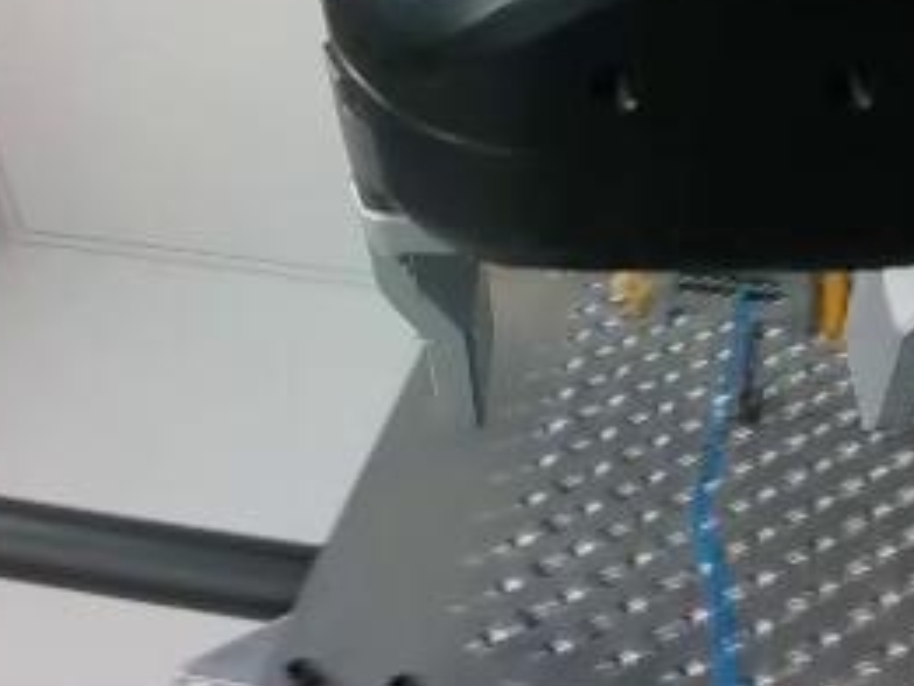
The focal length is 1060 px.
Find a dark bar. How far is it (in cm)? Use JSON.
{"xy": [232, 575], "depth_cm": 38.2}
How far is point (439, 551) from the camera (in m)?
0.355
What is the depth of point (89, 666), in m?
1.136
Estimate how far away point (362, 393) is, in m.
1.489
